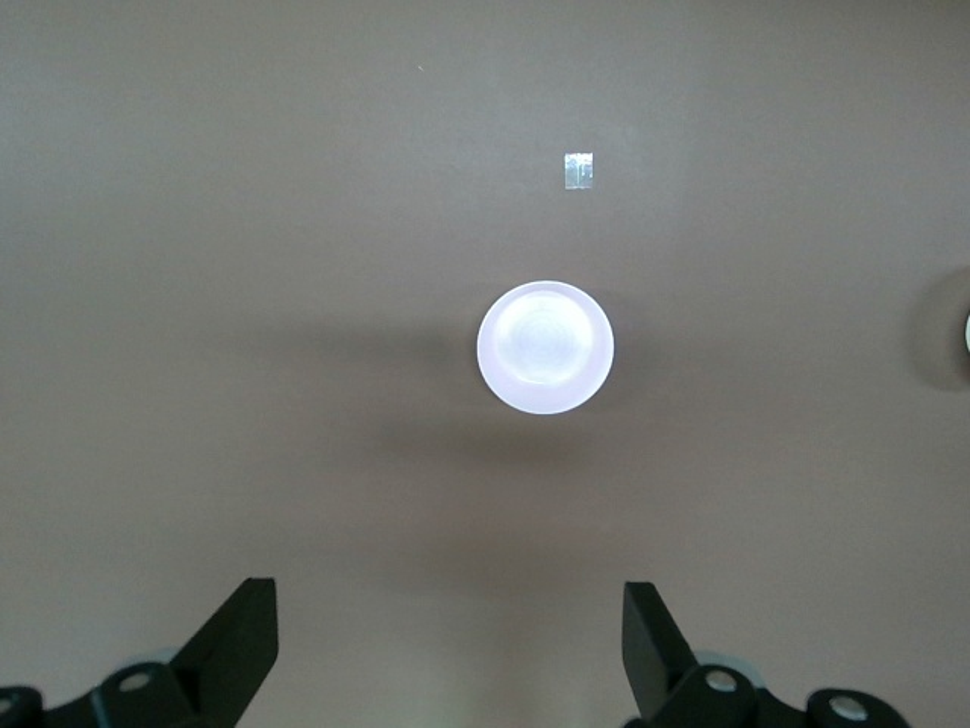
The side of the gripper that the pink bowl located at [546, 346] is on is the right.
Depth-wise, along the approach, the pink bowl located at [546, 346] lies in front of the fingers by 15.6 inches.
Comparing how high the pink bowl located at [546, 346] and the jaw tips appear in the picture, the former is higher.
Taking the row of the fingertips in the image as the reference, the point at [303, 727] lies below it.
